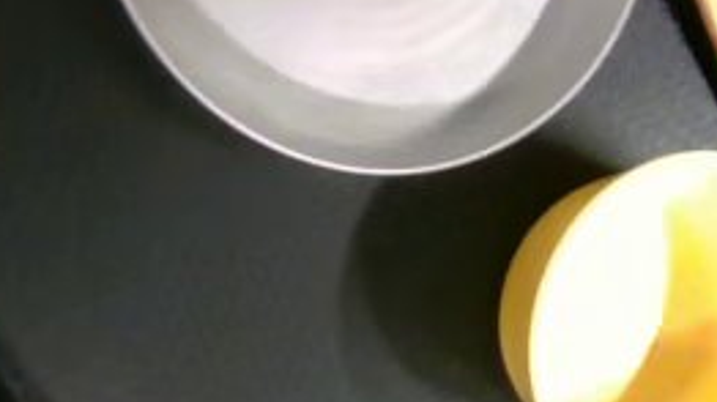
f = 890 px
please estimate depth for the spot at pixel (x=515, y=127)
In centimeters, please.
29.9 centimeters

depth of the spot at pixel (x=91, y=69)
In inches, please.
10.8 inches

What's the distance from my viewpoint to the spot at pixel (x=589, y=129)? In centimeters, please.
32.9 centimeters

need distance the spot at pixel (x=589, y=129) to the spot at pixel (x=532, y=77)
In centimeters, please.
3.5 centimeters

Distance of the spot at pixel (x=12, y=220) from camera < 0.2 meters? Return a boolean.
false

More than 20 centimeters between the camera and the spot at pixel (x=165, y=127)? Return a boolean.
true

